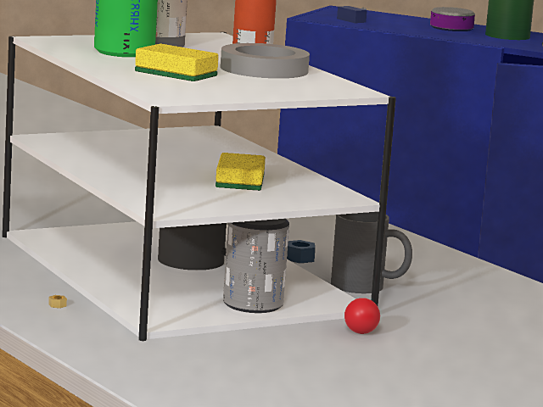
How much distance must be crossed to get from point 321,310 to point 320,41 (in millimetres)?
1363

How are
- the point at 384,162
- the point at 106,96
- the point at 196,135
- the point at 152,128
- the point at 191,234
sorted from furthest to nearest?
the point at 106,96 > the point at 196,135 > the point at 191,234 > the point at 384,162 > the point at 152,128

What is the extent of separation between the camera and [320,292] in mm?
2338

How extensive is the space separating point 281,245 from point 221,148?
29.8cm

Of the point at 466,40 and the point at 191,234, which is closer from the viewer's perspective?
the point at 191,234

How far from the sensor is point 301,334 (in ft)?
7.206

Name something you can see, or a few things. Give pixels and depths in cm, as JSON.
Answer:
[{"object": "can", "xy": [255, 265], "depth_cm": 221.8}, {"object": "nut", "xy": [300, 251], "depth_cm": 248.1}]

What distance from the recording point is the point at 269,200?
87.95 inches

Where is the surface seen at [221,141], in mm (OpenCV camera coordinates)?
(-69, -85, 2530)

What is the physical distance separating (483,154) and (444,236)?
7.11 inches

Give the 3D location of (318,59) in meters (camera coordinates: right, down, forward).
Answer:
(0.090, -0.276, 3.563)

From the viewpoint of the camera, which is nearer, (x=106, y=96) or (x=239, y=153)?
(x=239, y=153)

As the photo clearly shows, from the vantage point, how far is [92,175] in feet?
7.521

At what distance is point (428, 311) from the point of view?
231.7 cm

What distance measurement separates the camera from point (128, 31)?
7.680 ft

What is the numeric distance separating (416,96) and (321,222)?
857 mm

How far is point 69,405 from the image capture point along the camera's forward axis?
4.075m

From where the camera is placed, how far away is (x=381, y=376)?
6.805 feet
